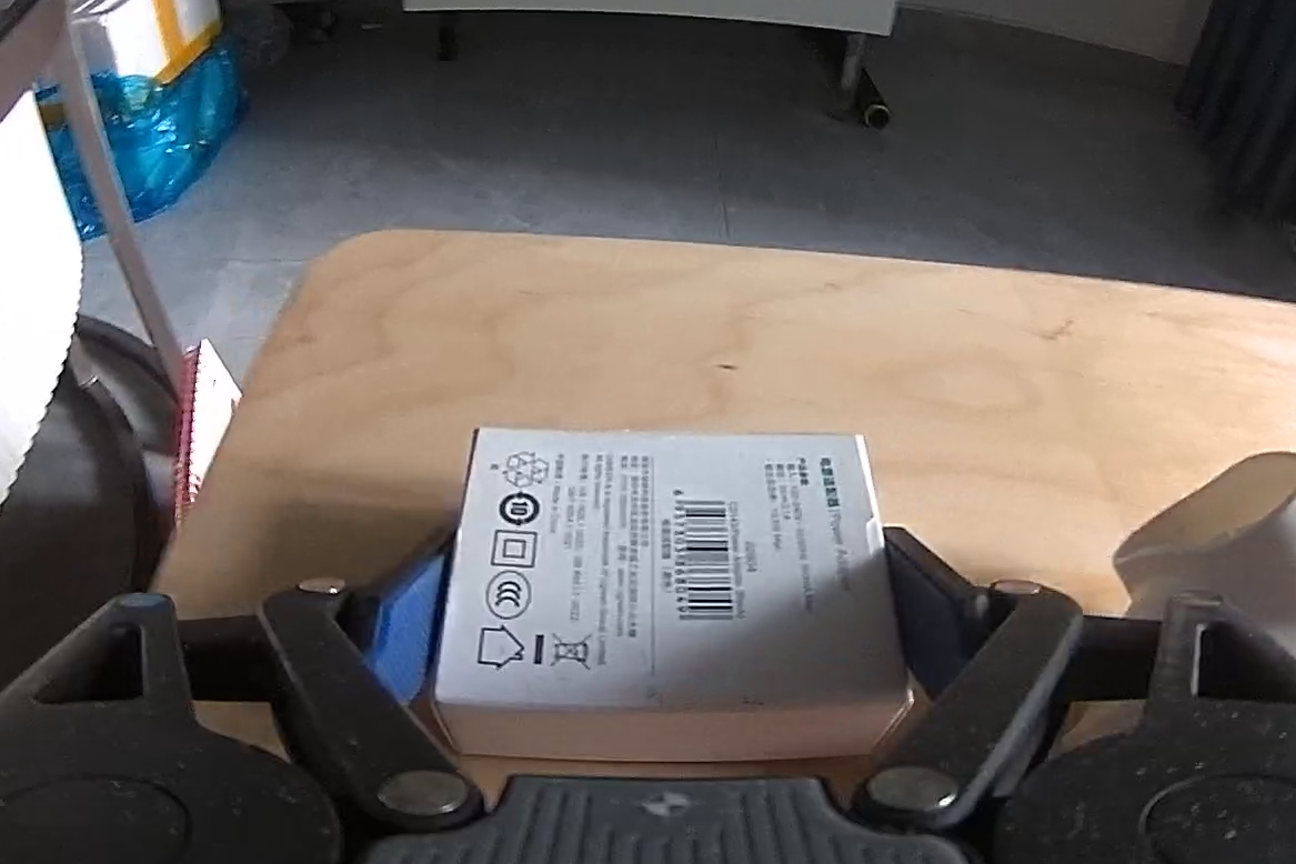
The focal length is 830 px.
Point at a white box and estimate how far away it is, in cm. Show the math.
Position in the image: (648, 598)
Opposite edges: (447, 592), (890, 601)
Span in the image = √((890 − 447)² + (601 − 592)²) = 443 px
True span ≈ 7.0 cm
Distance from the camera = focal length × true span ÷ span in the image = 830 × 7.0 ÷ 443 = 13.1 cm
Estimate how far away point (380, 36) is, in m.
1.245
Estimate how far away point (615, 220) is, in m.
0.918
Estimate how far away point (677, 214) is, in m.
0.936
